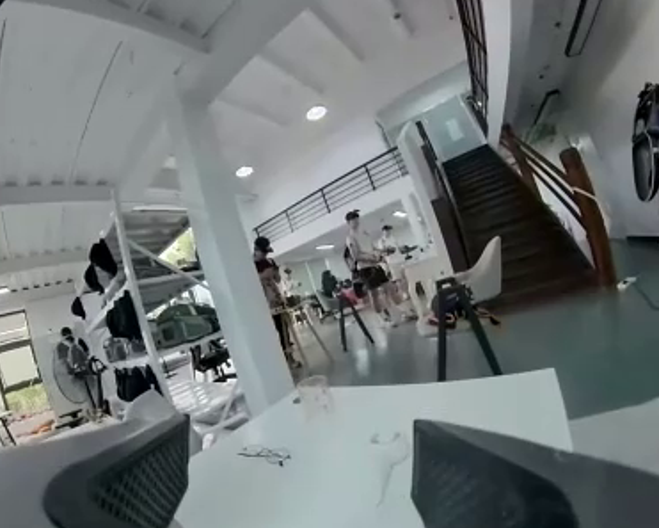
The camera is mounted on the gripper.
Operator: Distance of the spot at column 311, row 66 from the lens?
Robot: About 5.39 m.
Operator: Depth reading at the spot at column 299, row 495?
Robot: About 0.37 m.
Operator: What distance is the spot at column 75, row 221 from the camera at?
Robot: About 2.51 m.
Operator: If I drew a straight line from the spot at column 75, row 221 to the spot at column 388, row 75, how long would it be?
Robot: About 7.08 m.
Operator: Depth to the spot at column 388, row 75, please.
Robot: About 5.95 m.
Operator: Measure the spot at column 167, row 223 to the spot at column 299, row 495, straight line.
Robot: About 1.82 m.
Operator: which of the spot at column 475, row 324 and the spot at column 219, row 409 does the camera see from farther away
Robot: The spot at column 219, row 409.
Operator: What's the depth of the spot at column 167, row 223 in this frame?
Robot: About 1.66 m.
